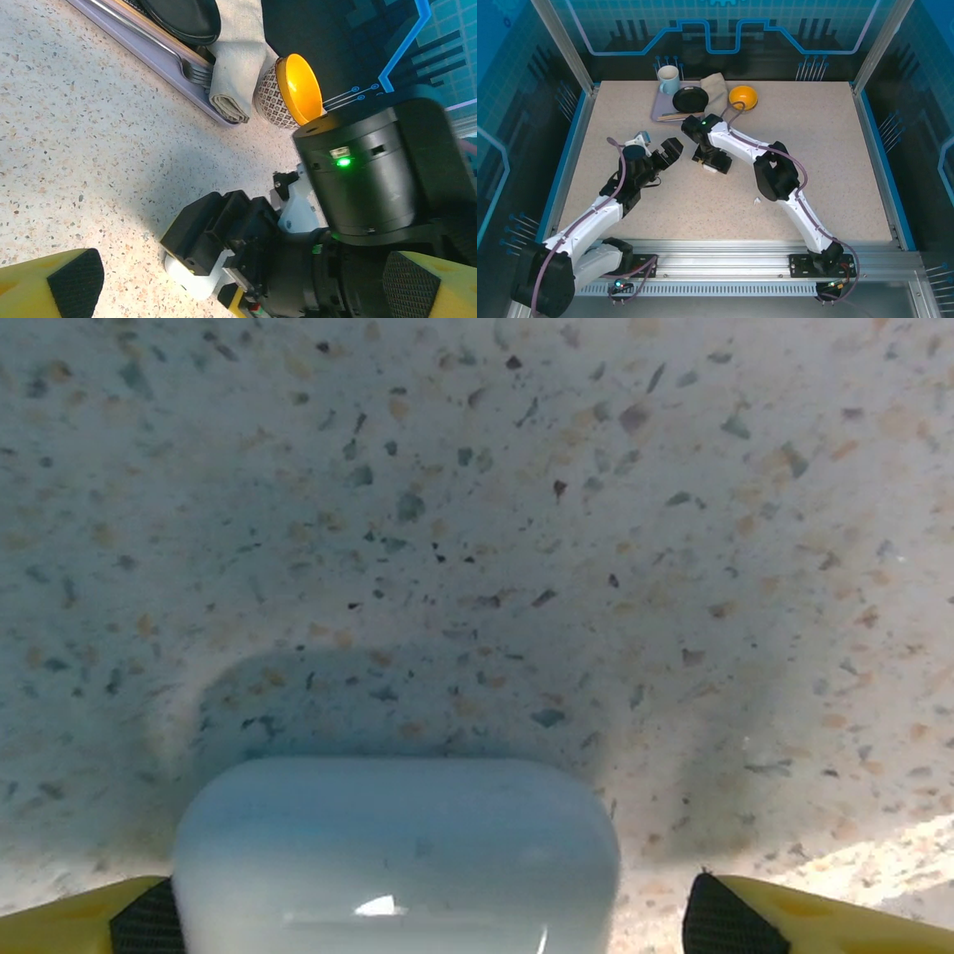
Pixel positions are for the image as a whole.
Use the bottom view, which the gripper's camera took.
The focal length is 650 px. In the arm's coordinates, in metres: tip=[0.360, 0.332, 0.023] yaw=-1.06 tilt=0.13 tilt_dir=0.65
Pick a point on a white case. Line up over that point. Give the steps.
White case: pixel (394, 905)
Going straight down, the gripper lands at: (438, 910)
Error right in the picture ≈ -0.005 m
Error up in the picture ≈ 0.010 m
Picture right, in the arm's axes = (cos(yaw), sin(yaw)) = (cos(-1.06), sin(-1.06)) = (0.489, -0.872)
Picture up, in the arm's axes = (-sin(yaw), cos(yaw)) = (0.872, 0.489)
Move = error right * picture right + error up * picture up = -0.005 * (0.489, -0.872) + 0.010 * (0.872, 0.489) = (0.006, 0.009) m
Goal = tip + move = (0.360, 0.332) + (0.006, 0.009) = (0.366, 0.341) m
Distance to move = sqrt(0.006^2 + 0.009^2) = 0.011 m
Lined up before moving (within 0.02 m)? 0.011 < 0.02, so yes
